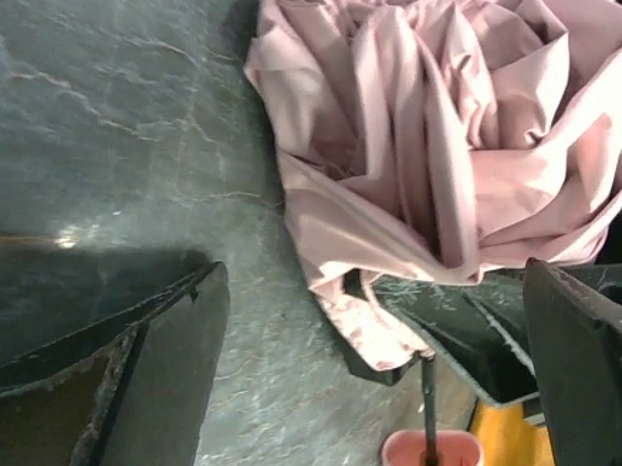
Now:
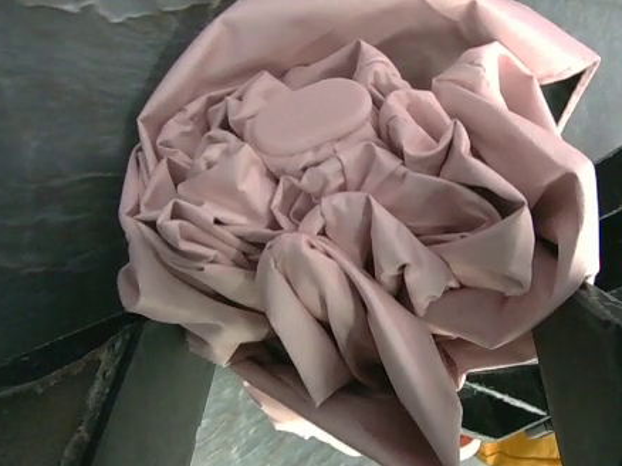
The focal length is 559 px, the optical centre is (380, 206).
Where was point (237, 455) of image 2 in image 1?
[258, 404]
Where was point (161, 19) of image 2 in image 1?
out of view
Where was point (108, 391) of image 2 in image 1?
on the gripper
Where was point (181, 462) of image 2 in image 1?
on the gripper
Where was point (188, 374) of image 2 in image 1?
on the gripper
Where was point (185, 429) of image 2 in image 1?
on the gripper
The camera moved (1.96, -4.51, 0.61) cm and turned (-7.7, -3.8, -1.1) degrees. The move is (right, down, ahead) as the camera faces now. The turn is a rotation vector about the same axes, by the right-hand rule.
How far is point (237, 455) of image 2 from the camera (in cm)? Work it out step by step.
Same point in image 1: (258, 404)
Lens distortion: small
Corrected for the turn = (258, 404) rotated by (7.7, 3.8, 1.1) degrees = (297, 319)
Disparity in y = 319 - 455 = -136 px
Pixels from centre = 319 - 206 = 113 px
Depth = (focal length * move down - pixels from centre * move ahead) / disparity = (559 * (-4.51) - 113 * 0.61) / (-136) = (-2521.09 - 68.93) / (-136) = -2590.02 / (-136) = 19.0 cm
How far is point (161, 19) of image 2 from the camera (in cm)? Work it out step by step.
Same point in image 1: out of view, so can't triangulate
Estimated depth ≈ 11.1 cm
